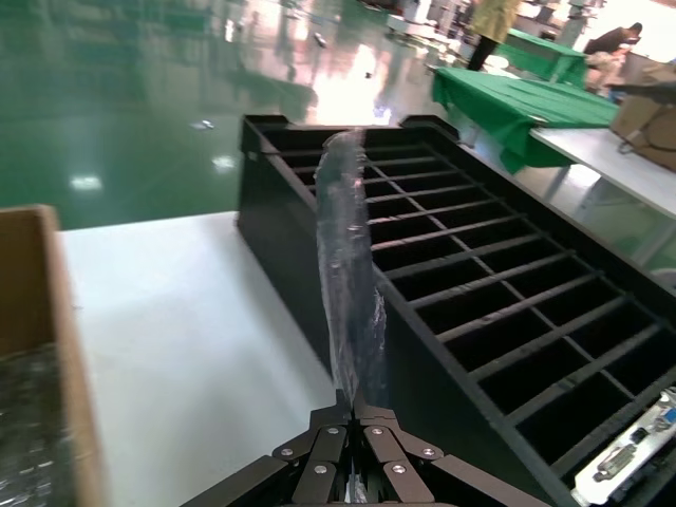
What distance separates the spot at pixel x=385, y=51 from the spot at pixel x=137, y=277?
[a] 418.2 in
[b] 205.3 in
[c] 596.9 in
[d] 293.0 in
[b] 205.3 in
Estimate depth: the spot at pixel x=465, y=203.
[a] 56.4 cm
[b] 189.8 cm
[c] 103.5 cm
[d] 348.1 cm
[a] 56.4 cm
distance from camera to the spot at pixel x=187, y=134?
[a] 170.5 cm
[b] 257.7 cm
[b] 257.7 cm
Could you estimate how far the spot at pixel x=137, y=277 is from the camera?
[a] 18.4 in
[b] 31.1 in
[a] 18.4 in
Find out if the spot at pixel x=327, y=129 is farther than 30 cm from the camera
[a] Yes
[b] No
[a] Yes
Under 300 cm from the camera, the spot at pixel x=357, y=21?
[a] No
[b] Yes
[a] No
